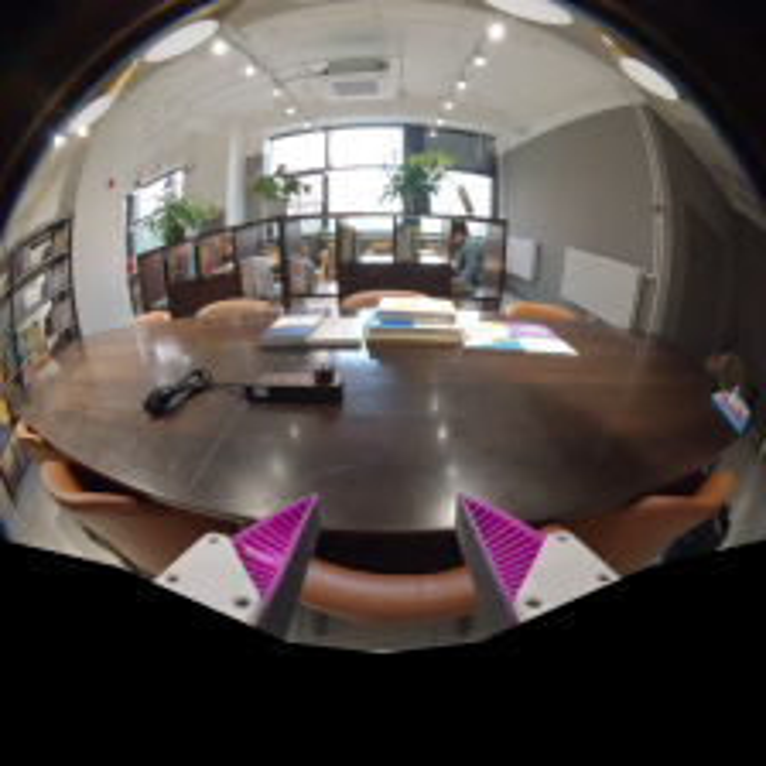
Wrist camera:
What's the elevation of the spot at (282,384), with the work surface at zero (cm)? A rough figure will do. 3
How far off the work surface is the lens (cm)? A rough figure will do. 34
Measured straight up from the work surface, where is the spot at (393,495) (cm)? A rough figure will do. 0
